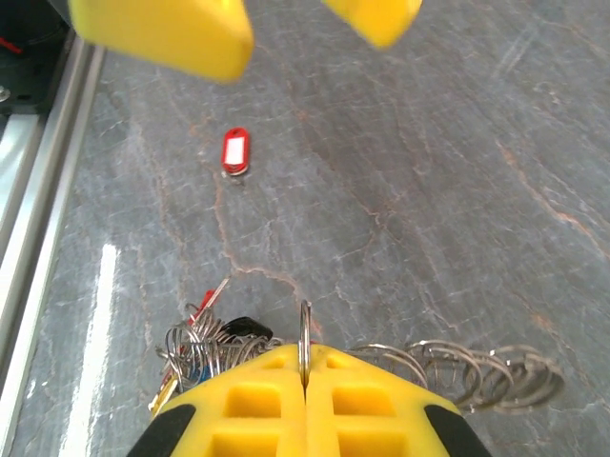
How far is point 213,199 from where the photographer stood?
0.300 meters

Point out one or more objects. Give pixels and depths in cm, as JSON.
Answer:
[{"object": "red key tag", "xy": [236, 150], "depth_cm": 32.1}]

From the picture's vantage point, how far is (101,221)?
0.279 m

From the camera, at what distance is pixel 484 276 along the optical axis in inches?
11.77

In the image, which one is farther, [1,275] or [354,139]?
[354,139]

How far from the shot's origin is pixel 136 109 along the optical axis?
334mm

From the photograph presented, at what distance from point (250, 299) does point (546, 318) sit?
0.230 metres

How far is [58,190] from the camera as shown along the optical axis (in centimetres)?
28.8

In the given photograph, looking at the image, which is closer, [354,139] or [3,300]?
[3,300]

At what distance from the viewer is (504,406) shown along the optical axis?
252 millimetres

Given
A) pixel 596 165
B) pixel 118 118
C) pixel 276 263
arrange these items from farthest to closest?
pixel 596 165 → pixel 118 118 → pixel 276 263

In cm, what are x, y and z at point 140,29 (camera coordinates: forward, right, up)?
(7.6, -3.5, 4.0)

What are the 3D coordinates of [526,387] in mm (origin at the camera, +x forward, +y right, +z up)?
(260, 154, -115)

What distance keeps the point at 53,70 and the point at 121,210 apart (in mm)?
162

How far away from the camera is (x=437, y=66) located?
0.423 m

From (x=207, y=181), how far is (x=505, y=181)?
0.274 meters

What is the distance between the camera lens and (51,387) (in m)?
0.223

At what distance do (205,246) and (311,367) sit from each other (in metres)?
0.218
